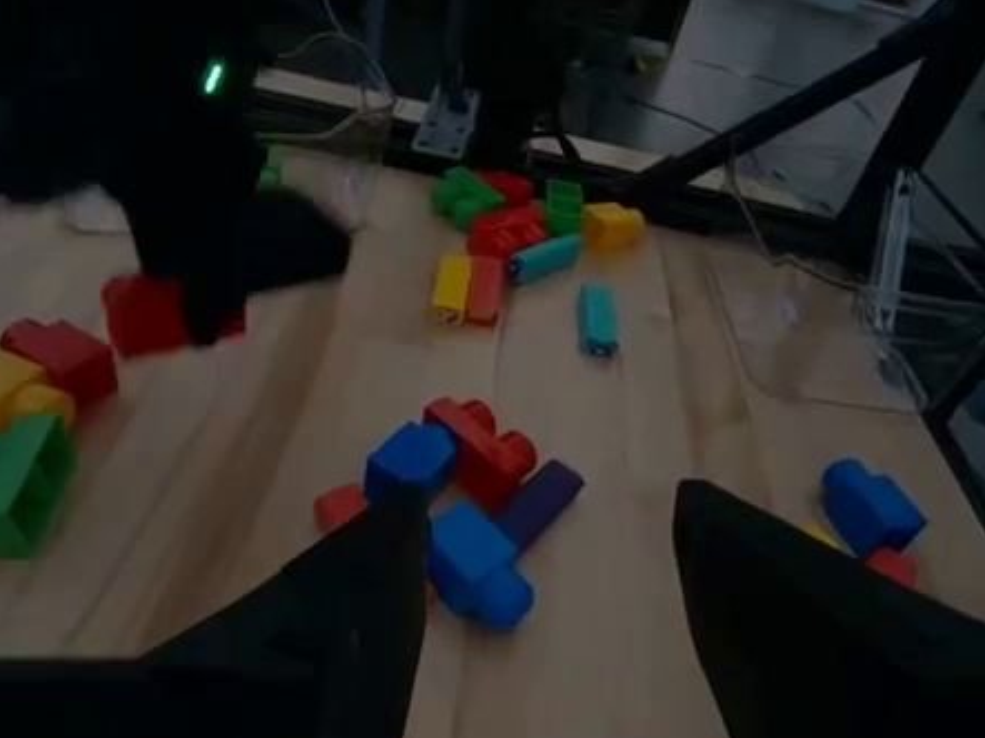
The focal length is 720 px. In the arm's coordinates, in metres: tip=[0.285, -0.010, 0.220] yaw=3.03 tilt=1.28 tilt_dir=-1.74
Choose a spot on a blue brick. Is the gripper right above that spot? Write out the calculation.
Blue brick: pixel (414, 459)
Where the gripper would land: below the image
Gap right in the image ≈ -0.018 m
Gap up in the image ≈ 0.204 m
Image right, in the arm's axes = (cos(yaw), sin(yaw)) = (cos(3.03), sin(3.03)) = (-0.994, 0.111)
Image up, in the arm's axes = (-sin(yaw), cos(yaw)) = (-0.111, -0.994)
Move = gap right × image right + gap up × image up = -0.018 × (-0.994, 0.111) + 0.204 × (-0.111, -0.994) = (-0.005, -0.205) m
Goal = tip + move = (0.285, -0.010) + (-0.005, -0.205) = (0.280, -0.215) m
Length of the move = √((-0.005)² + (-0.205)²) = 0.205 m
Lined up (within 0.02 m)? 0.205 ≥ 0.02, so no
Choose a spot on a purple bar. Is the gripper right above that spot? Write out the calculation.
Purple bar: pixel (548, 492)
Where the gripper would land: below the image
Gap right in the image ≈ 0.058 m
Gap up in the image ≈ 0.212 m
Image right, in the arm's axes = (cos(yaw), sin(yaw)) = (cos(3.03), sin(3.03)) = (-0.994, 0.111)
Image up, in the arm's axes = (-sin(yaw), cos(yaw)) = (-0.111, -0.994)
Move = gap right × image right + gap up × image up = 0.058 × (-0.994, 0.111) + 0.212 × (-0.111, -0.994) = (-0.081, -0.204) m
Goal = tip + move = (0.285, -0.010) + (-0.081, -0.204) = (0.204, -0.214) m
Length of the move = √((-0.081)² + (-0.204)²) = 0.219 m
Lined up (within 0.02 m)? 0.219 ≥ 0.02, so no
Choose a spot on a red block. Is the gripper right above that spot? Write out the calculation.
Red block: pixel (494, 456)
Where the gripper would land: below the image
Gap right in the image ≈ 0.024 m
Gap up in the image ≈ 0.215 m
Image right, in the arm's axes = (cos(yaw), sin(yaw)) = (cos(3.03), sin(3.03)) = (-0.994, 0.111)
Image up, in the arm's axes = (-sin(yaw), cos(yaw)) = (-0.111, -0.994)
Move = gap right × image right + gap up × image up = 0.024 × (-0.994, 0.111) + 0.215 × (-0.111, -0.994) = (-0.048, -0.211) m
Goal = tip + move = (0.285, -0.010) + (-0.048, -0.211) = (0.237, -0.221) m
Length of the move = √((-0.048)² + (-0.211)²) = 0.216 m
Lined up (within 0.02 m)? 0.216 ≥ 0.02, so no
